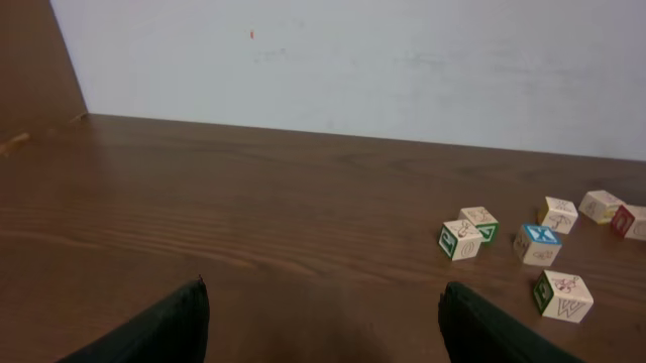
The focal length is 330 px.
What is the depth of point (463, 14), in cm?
48.9
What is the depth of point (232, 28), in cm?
54.1
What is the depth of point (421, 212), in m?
0.414
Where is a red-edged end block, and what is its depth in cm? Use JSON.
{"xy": [624, 218], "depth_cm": 38.9}
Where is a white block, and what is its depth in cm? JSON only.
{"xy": [460, 236], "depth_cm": 33.0}
